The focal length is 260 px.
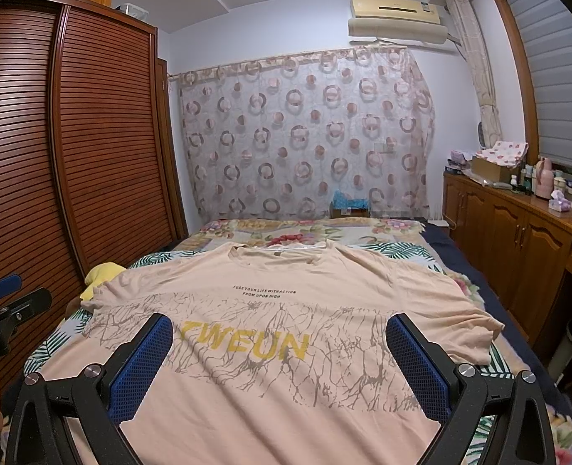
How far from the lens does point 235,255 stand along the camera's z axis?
56.1cm

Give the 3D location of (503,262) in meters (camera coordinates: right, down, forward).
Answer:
(1.241, 0.152, 1.105)

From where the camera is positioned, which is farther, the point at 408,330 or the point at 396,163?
the point at 396,163

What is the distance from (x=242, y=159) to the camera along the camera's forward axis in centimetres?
218.9

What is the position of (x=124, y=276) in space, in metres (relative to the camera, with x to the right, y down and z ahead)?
(-0.354, 0.093, 0.491)

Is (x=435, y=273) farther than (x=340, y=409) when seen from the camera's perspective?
Yes

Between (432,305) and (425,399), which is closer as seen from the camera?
(425,399)

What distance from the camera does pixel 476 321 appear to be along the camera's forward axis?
0.266m

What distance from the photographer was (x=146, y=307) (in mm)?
383

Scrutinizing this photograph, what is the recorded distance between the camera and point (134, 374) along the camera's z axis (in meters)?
0.073

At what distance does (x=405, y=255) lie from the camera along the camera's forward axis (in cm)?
48.1

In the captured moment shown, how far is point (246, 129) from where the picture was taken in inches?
82.50

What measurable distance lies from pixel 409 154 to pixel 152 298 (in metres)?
2.083

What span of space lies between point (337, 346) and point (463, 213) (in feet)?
6.108

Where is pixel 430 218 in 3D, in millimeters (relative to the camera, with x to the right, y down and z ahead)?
(1237, -128, 2012)

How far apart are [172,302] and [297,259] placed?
0.827ft

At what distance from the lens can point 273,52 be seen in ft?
6.024

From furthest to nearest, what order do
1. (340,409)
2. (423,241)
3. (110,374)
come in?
(423,241) > (340,409) > (110,374)

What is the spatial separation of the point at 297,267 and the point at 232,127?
1943 millimetres

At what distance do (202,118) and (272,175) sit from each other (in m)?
0.834

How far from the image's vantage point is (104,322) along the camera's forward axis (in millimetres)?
335

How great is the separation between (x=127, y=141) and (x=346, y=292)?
1.202 meters

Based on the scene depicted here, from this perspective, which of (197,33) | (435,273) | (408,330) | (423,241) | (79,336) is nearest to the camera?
(408,330)
